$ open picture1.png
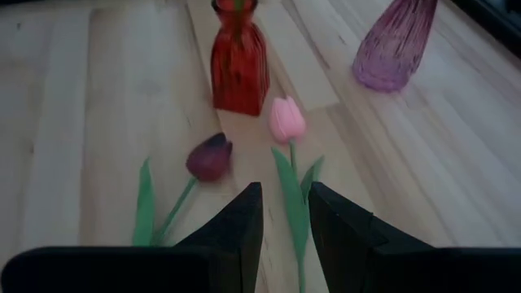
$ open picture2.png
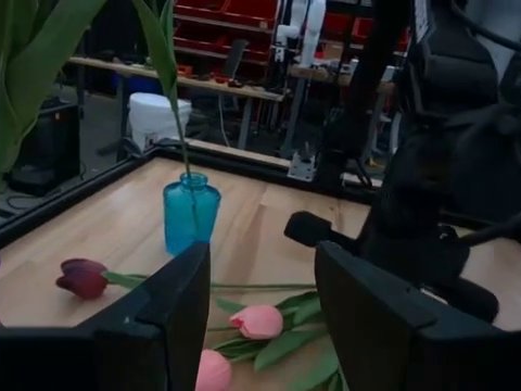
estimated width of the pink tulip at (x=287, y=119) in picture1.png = 0.032 m
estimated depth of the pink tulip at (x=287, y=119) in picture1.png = 0.253 m
